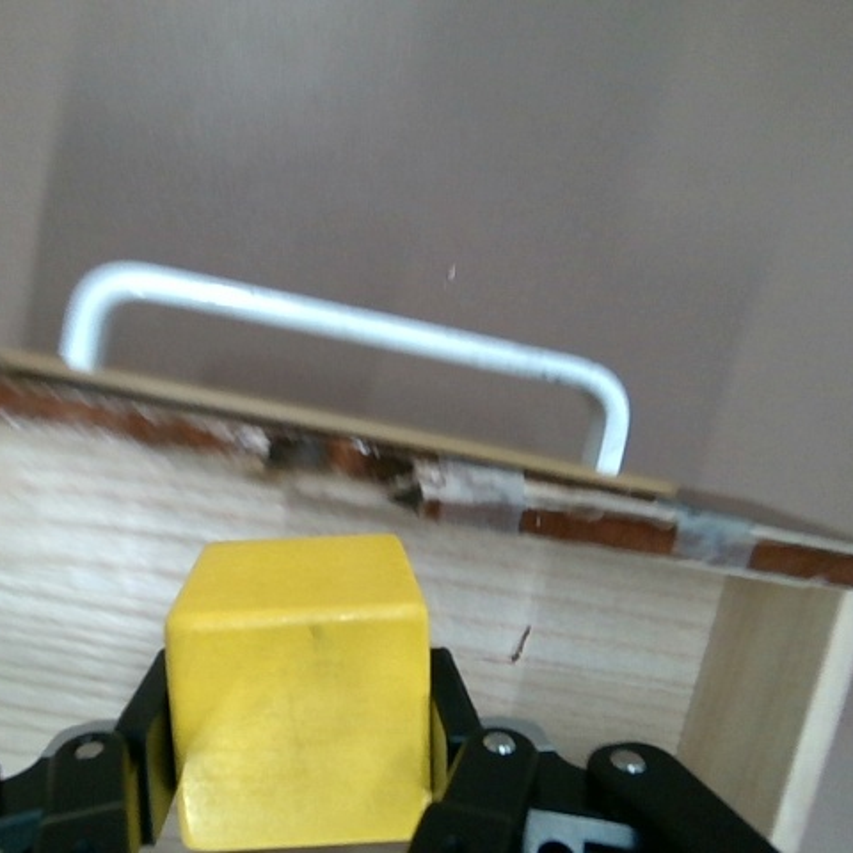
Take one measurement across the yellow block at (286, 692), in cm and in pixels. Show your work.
Actual size: about 5.2 cm
Edge pixels: (169, 699), (430, 685)
Apparent size = sqrt((430 - 169)^2 + (699 - 685)^2) = 261 px
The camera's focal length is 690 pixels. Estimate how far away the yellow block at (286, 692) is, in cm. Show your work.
Distance from the camera = focal length * actual size / apparent size = 690 * 5.2 / 261 = 13.7 cm
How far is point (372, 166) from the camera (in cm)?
33.0
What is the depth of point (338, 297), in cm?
34.0
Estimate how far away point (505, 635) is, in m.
0.245
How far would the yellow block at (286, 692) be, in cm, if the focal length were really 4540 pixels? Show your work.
Distance from the camera = focal length * actual size / apparent size = 4540 * 5.2 / 261 = 90.5 cm
